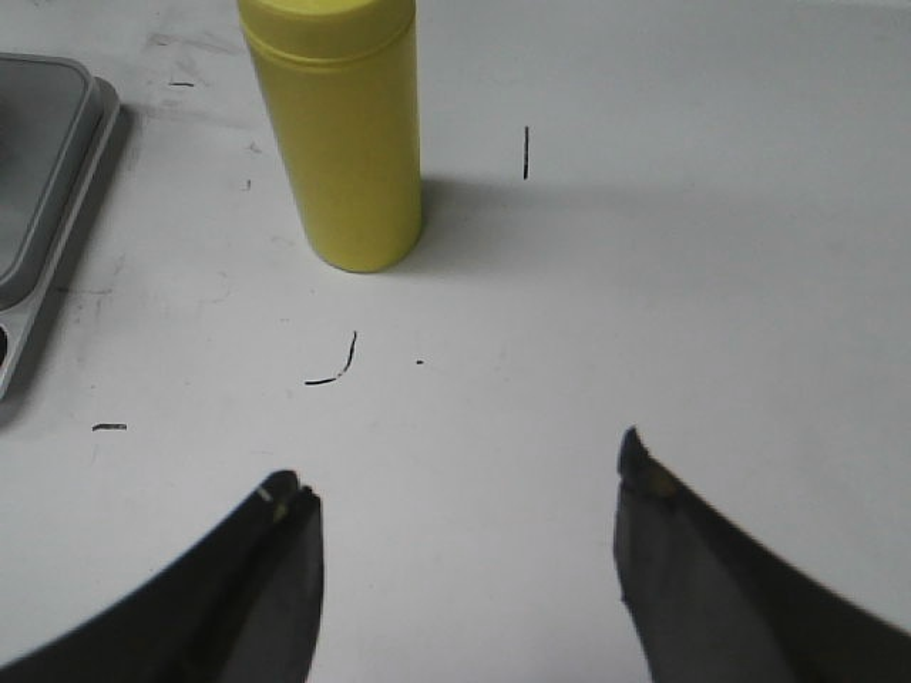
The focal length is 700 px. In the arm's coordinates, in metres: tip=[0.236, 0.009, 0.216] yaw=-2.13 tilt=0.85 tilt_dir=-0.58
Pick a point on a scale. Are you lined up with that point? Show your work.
Scale: at (59, 110)
Going straight down, the gripper lands at: (459, 627)
Offset right in the picture ~ -0.201 m
Offset up in the picture ~ 0.244 m
Picture right, in the arm's axes = (cos(yaw), sin(yaw)) = (cos(-2.13), sin(-2.13)) = (-0.531, -0.848)
Picture up, in the arm's axes = (-sin(yaw), cos(yaw)) = (0.848, -0.531)
Move = offset right * picture right + offset up * picture up = -0.201 * (-0.531, -0.848) + 0.244 * (0.848, -0.531) = (0.314, 0.041) m
New position = tip + move = (0.236, 0.009) + (0.314, 0.041) = (0.550, 0.050) m
Distance to move = sqrt(0.314**2 + 0.041**2) = 0.317 m
Lined up (within 0.02 m)? 0.317 >= 0.02, so no
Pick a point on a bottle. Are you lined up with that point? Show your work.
Bottle: at (333, 60)
Going straight down, the gripper lands at: (459, 627)
Offset right in the picture ~ -0.041 m
Offset up in the picture ~ 0.167 m
Picture right, in the arm's axes = (cos(yaw), sin(yaw)) = (cos(-2.13), sin(-2.13)) = (-0.531, -0.848)
Picture up, in the arm's axes = (-sin(yaw), cos(yaw)) = (0.848, -0.531)
Move = offset right * picture right + offset up * picture up = -0.041 * (-0.531, -0.848) + 0.167 * (0.848, -0.531) = (0.163, -0.054) m
New position = tip + move = (0.236, 0.009) + (0.163, -0.054) = (0.399, -0.045) m
Distance to move = sqrt(0.163**2 + (-0.054)**2) = 0.172 m
Lined up (within 0.02 m)? 0.172 >= 0.02, so no
